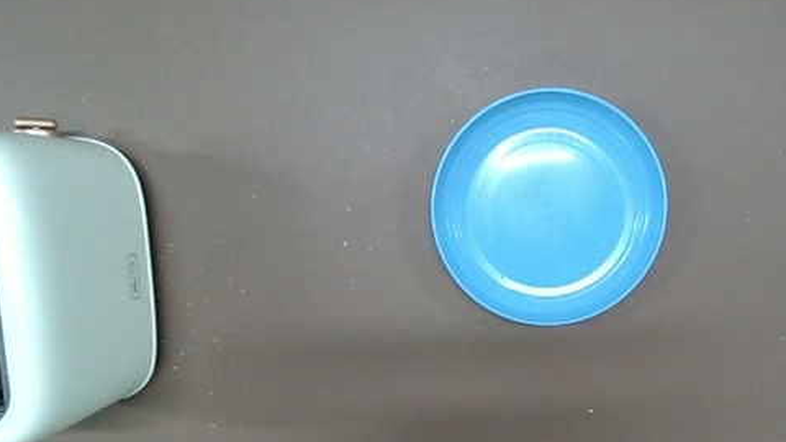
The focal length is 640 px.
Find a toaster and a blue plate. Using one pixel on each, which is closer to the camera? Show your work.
Toaster: at (53, 274), depth ≈ 42.9 cm
Blue plate: at (549, 208), depth ≈ 54.7 cm
Compare the depths: 42.9 < 54.7
Closer: toaster
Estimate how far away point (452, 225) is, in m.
0.55
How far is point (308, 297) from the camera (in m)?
0.57
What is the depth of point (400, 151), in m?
0.55
